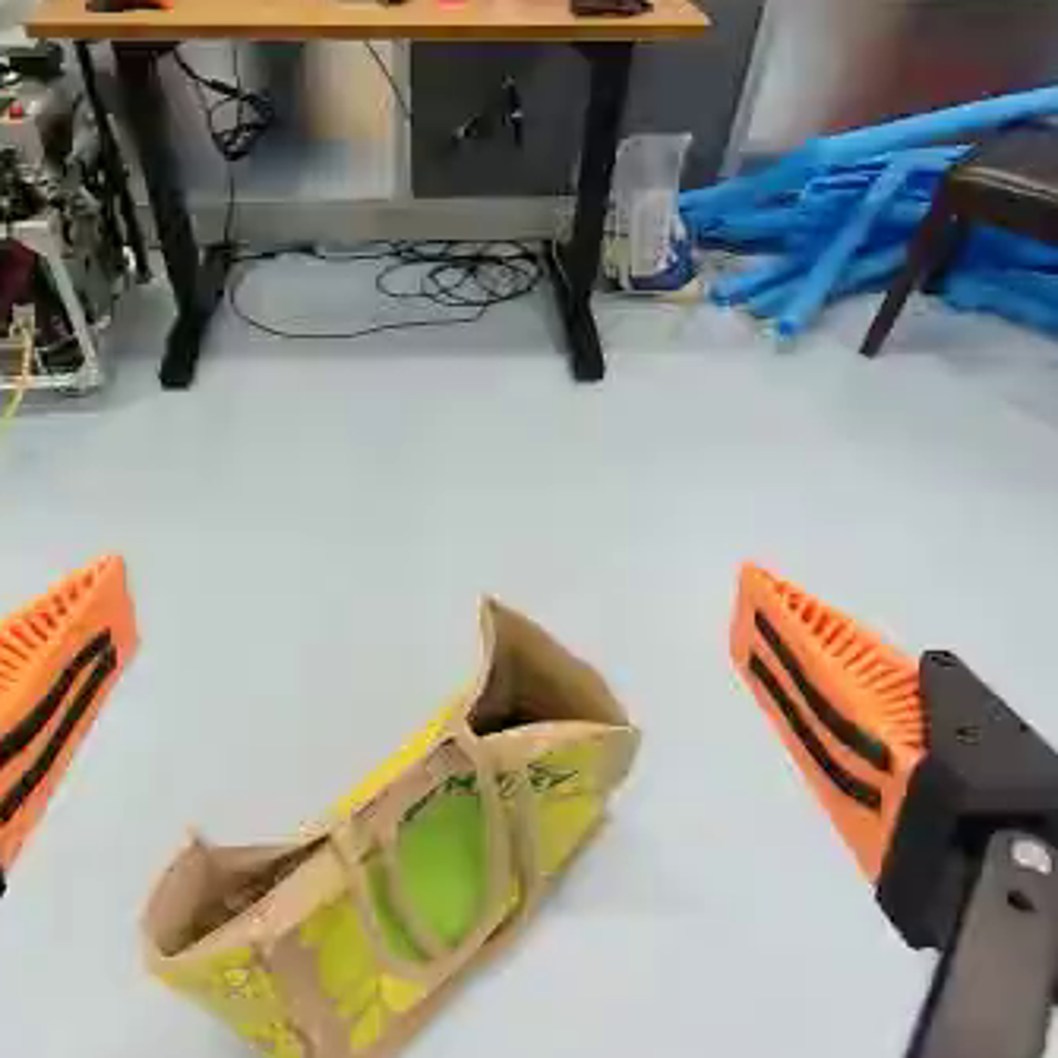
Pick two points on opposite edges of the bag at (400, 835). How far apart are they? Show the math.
Real span ≈ 46.5 cm
Endpoints: (223, 1017), (574, 658)
Span in the image = √((574 − 223)² + (1017 − 658)²) = 502 px
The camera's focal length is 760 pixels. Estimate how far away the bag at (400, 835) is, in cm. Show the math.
Distance from the camera = focal length × real span ÷ span in the image = 760 × 46.5 ÷ 502 = 70.4 cm
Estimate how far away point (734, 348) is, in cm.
173.6
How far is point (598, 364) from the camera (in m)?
1.64
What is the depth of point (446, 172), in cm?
186.3
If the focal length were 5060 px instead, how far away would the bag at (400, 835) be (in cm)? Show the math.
Distance from the camera = focal length × real span ÷ span in the image = 5060 × 46.5 ÷ 502 = 468.7 cm
